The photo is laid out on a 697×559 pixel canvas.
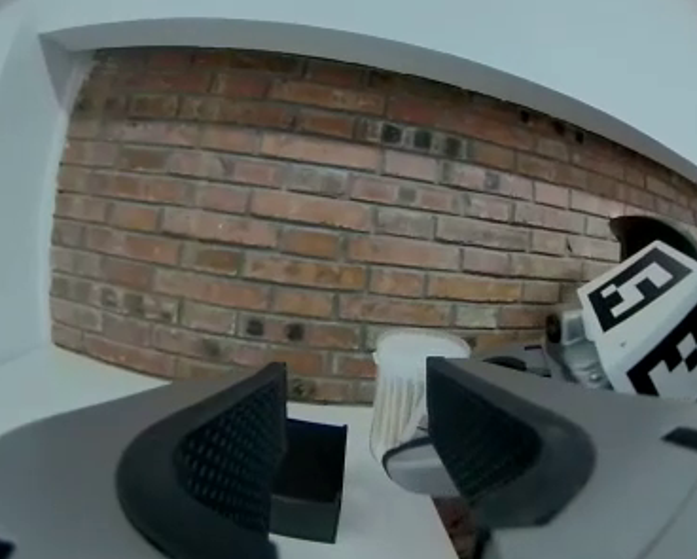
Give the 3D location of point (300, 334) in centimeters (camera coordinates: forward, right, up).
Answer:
(56.2, -9.3, -10.8)

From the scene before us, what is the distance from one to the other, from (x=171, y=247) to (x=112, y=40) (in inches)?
17.22

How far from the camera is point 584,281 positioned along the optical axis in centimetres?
62.1

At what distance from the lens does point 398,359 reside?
168 millimetres

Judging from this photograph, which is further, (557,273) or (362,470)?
(557,273)

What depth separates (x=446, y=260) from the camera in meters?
0.57

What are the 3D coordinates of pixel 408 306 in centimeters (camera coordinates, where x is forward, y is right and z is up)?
(57.6, 11.9, -5.5)

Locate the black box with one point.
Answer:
(302,472)

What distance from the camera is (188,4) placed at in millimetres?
296

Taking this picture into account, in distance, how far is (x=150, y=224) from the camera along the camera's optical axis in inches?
19.53

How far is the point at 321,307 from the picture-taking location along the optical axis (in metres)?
0.56

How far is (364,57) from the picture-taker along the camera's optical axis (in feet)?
1.34

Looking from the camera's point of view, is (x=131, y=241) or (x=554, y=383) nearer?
(x=554, y=383)

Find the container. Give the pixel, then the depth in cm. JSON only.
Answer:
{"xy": [406, 391], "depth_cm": 15.4}

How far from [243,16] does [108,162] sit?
40.6 cm

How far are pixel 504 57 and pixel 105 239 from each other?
0.85m

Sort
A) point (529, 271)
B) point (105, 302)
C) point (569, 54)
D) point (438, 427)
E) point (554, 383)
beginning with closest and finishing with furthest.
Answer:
1. point (554, 383)
2. point (438, 427)
3. point (569, 54)
4. point (105, 302)
5. point (529, 271)

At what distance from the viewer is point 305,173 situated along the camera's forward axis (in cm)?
51.2

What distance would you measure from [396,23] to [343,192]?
31.4 centimetres
